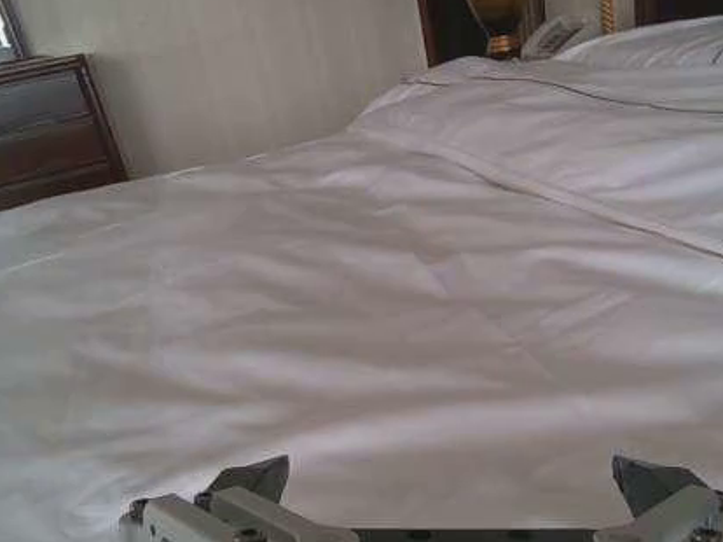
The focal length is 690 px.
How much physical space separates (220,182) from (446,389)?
0.924m

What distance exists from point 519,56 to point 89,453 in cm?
211.3

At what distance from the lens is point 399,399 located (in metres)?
0.464

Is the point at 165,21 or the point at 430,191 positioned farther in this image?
the point at 165,21

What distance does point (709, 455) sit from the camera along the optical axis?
338 mm

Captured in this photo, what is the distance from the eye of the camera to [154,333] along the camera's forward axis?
2.125 feet

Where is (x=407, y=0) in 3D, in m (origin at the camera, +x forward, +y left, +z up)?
(3.465, -0.237, 1.336)

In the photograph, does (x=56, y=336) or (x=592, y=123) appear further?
(x=592, y=123)

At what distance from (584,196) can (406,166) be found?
38.0 centimetres

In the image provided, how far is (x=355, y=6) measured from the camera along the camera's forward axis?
11.183 ft

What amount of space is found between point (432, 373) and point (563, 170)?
38.4cm

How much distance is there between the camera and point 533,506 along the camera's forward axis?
0.335 m

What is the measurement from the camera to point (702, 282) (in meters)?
0.517

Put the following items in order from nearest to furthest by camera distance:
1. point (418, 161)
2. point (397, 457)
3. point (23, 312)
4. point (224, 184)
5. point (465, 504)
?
1. point (465, 504)
2. point (397, 457)
3. point (23, 312)
4. point (418, 161)
5. point (224, 184)

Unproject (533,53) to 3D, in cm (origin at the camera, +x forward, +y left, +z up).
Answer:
(202.0, -51.0, 64.1)

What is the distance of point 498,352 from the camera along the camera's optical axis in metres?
0.494

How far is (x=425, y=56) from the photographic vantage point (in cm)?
355.7

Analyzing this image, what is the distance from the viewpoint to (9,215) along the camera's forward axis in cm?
126.5

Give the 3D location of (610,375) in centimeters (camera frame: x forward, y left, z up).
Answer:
(43.5, -16.4, -6.8)

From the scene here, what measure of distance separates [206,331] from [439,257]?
0.233 meters

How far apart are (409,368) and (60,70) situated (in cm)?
262.7

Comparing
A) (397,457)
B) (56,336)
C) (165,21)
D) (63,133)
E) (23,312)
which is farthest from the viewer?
(165,21)

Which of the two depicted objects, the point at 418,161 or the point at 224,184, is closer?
the point at 418,161
